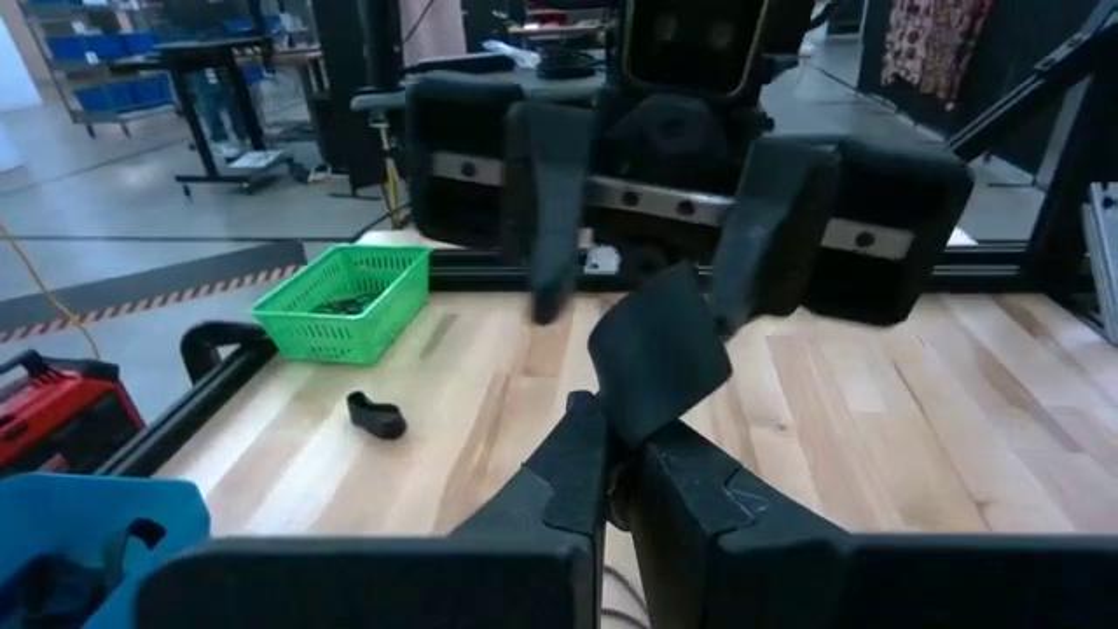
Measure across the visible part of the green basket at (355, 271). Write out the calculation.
Actual size ≈ 13.9 cm
Edges: (261, 299), (420, 307)
Size in pixels = √((420 − 261)² + (307 − 299)²) = 159 px
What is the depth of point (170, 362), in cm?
213.4
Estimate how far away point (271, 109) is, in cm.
500.0
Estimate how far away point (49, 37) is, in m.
4.248
